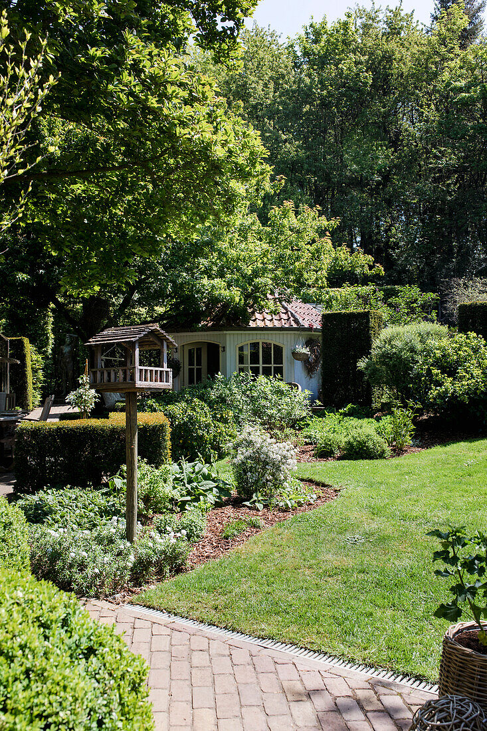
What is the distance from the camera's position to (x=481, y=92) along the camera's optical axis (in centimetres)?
2777

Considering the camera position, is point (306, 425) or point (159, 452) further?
point (306, 425)

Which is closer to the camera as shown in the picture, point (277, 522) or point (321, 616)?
point (321, 616)

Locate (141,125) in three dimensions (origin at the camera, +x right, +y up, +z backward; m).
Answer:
(-1.45, 3.40, -7.35)

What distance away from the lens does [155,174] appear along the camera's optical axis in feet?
26.3

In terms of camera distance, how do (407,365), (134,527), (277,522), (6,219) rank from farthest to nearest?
(407,365) → (277,522) → (134,527) → (6,219)

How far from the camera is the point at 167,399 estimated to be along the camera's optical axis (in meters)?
11.7

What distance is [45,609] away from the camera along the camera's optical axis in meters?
2.28

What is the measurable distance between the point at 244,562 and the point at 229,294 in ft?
31.7

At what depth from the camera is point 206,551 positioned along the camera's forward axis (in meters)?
5.78

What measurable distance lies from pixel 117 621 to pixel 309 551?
83.3 inches

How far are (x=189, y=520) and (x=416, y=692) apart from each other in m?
3.19

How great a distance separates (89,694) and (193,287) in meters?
12.3

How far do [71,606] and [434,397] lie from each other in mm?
10758

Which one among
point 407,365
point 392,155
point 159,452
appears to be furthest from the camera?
point 392,155

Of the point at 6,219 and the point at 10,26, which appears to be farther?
the point at 10,26

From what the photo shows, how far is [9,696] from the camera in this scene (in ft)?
5.78

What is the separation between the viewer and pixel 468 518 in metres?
5.96

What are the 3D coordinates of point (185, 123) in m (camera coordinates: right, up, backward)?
(-0.84, 3.46, -7.40)

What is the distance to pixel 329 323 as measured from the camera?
51.1 ft

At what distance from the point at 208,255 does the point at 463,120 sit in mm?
22410

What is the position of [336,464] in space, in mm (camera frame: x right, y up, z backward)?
(1708, -1823, -9500)

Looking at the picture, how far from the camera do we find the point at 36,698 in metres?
1.79
